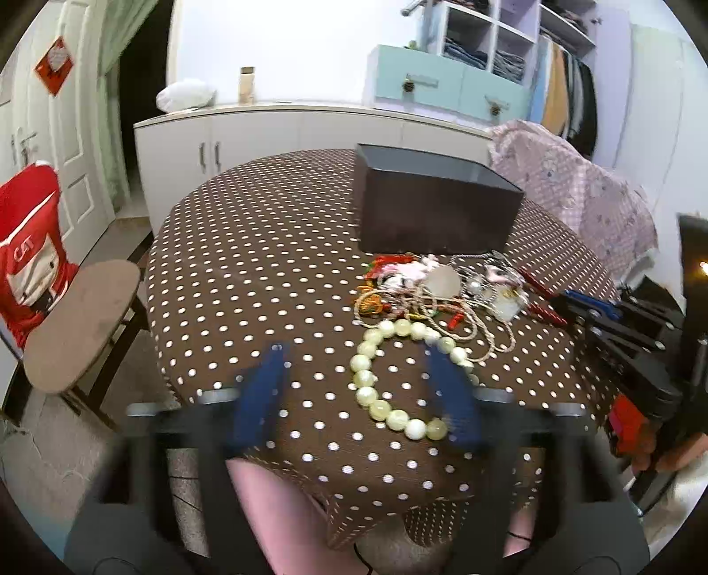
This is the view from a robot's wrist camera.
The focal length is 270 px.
Give me the depth of the round polka-dot table at (266, 266).

approximately 18.7 centimetres

Where along the depth axis is the dark open box at (436, 208), counting from the camera?

approximately 19.7 centimetres

The pink checked cloth at (575, 190) — depth?

approximately 61.9 centimetres

The spot at (371, 45) is how far from the camera?

approximately 103.6 centimetres

From this vantage point, how far off is the spot at (531, 274)?

approximately 22.0 centimetres

